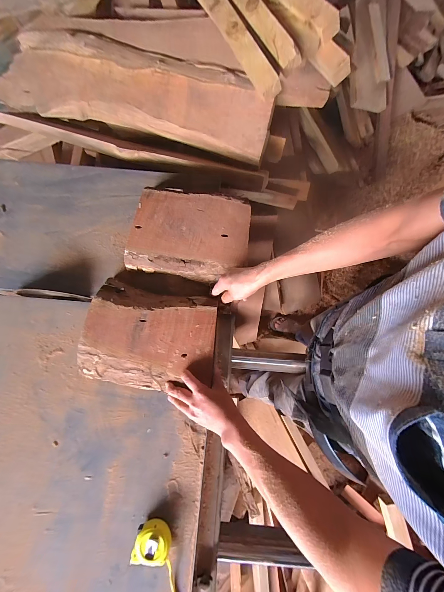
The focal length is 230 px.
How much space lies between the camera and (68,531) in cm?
49.3

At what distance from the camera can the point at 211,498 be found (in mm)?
502

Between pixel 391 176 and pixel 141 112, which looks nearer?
pixel 141 112

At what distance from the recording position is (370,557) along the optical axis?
22.3 centimetres

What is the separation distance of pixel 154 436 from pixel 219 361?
8.86 inches

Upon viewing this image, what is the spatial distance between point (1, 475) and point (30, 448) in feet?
0.257

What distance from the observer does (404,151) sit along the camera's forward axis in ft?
4.861

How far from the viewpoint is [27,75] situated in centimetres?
82.6

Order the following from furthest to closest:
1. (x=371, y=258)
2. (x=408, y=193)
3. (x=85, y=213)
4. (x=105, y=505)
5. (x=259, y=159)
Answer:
1. (x=408, y=193)
2. (x=259, y=159)
3. (x=85, y=213)
4. (x=105, y=505)
5. (x=371, y=258)

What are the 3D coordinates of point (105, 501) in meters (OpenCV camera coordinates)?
(-0.253, 0.447, 0.505)

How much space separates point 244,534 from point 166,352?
47.9 cm

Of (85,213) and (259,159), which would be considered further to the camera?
(259,159)

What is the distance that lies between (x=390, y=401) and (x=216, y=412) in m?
0.313

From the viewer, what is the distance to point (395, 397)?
0.726 ft

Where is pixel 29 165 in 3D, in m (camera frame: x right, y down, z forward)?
(-0.590, -0.400, 0.710)

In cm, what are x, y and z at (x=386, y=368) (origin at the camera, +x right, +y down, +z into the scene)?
(17.6, 7.8, 24.9)

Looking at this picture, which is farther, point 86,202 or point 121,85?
point 121,85

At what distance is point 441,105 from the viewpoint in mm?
1453

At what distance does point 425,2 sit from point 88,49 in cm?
193.4

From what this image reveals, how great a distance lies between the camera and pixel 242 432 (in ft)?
1.349

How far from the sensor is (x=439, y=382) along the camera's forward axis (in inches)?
7.66

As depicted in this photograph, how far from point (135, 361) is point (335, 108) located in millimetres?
1583

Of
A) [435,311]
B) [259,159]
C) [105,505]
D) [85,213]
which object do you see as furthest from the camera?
[259,159]
